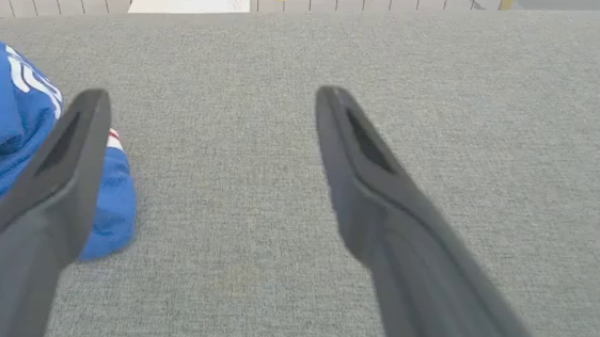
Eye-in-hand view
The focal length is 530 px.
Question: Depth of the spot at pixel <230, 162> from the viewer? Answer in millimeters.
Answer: 300 millimetres

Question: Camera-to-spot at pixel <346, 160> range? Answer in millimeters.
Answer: 94 millimetres

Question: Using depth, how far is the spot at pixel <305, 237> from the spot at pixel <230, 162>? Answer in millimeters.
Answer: 63 millimetres

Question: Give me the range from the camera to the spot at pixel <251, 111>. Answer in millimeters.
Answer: 333 millimetres

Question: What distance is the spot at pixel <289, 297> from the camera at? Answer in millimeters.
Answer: 247 millimetres

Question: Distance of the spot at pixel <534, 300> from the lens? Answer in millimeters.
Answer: 257 millimetres

